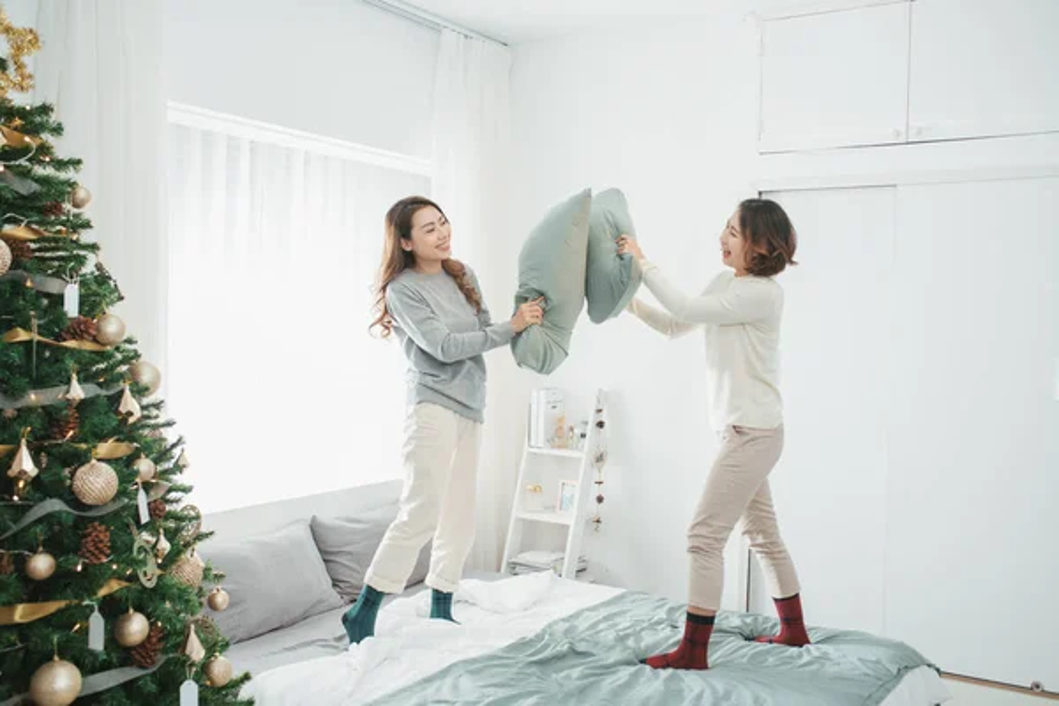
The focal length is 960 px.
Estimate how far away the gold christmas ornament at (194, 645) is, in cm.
152.7
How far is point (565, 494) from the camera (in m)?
4.207
